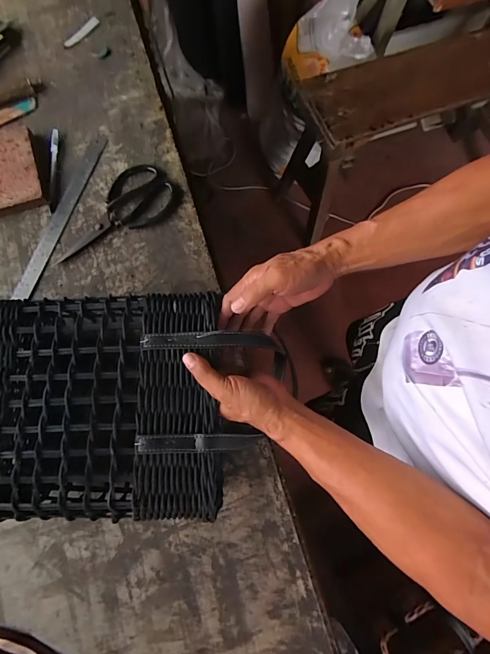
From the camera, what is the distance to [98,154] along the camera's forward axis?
606mm

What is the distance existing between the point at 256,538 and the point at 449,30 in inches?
82.23

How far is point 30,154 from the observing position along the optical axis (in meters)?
0.593

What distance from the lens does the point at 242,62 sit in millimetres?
1567

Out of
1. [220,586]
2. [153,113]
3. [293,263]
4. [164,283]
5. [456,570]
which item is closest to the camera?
[456,570]

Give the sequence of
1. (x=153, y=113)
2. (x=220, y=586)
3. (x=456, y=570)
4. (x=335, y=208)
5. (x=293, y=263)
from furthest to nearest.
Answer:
(x=335, y=208)
(x=153, y=113)
(x=220, y=586)
(x=293, y=263)
(x=456, y=570)

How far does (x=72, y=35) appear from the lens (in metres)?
0.665

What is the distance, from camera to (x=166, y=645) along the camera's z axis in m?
0.448

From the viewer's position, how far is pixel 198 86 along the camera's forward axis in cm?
161.1

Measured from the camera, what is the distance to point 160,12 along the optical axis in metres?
1.384

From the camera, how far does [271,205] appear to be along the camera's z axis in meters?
1.518

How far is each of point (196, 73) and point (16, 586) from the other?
72.05 inches

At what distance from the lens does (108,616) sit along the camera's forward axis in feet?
1.496

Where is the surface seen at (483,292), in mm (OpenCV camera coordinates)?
(188, -27, 282)

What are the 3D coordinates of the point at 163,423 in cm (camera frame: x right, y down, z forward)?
(-8.8, 10.4, 38.7)

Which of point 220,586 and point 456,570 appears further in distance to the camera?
point 220,586

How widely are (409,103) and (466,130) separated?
35.67 inches

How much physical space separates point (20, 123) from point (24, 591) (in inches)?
28.29

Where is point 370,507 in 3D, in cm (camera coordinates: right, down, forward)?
(11.1, 15.9, 31.5)

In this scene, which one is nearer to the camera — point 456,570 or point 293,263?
point 456,570

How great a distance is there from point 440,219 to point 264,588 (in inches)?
19.18

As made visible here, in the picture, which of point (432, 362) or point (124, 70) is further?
point (124, 70)

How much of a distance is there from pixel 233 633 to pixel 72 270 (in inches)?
21.74
